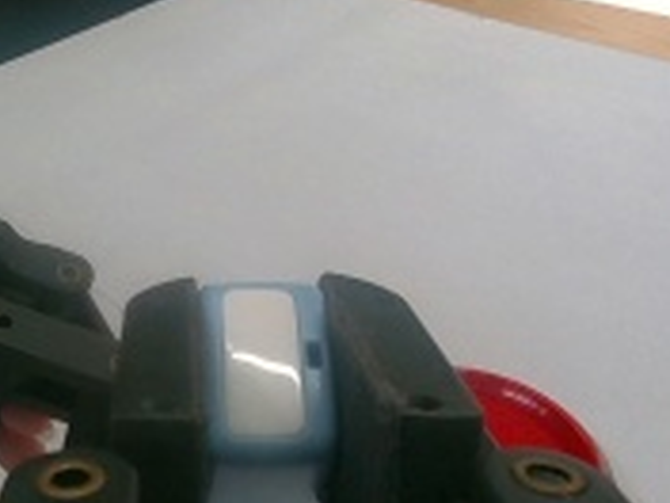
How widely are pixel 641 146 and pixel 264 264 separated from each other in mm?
172

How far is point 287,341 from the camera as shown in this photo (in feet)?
0.300

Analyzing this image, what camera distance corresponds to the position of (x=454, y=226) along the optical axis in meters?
0.341

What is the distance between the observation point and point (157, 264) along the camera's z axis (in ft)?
1.078

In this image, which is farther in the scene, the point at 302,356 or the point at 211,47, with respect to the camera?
the point at 211,47

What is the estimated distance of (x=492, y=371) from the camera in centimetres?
27.6

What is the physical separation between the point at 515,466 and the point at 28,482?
4.1cm

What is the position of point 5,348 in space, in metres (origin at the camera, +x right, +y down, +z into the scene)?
(-0.059, 0.017, 0.140)

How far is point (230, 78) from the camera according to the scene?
18.23 inches

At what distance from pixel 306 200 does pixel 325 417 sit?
278mm

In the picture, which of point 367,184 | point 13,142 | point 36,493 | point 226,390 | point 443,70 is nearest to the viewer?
point 36,493

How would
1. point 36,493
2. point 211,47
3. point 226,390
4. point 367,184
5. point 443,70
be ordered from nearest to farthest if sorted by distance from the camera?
1. point 36,493
2. point 226,390
3. point 367,184
4. point 443,70
5. point 211,47

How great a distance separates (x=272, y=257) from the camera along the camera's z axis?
329 mm

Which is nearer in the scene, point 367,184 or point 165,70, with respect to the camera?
point 367,184

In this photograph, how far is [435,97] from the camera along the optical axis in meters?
0.431

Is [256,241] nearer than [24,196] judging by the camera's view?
Yes

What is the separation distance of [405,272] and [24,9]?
108.5cm

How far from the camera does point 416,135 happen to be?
0.400 meters

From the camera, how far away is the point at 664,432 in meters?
0.254

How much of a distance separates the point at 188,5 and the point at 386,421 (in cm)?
52.4

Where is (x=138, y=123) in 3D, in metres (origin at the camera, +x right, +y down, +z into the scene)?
(-0.103, -0.067, 0.426)

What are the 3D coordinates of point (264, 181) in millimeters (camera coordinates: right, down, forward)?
(-33, -31, 375)
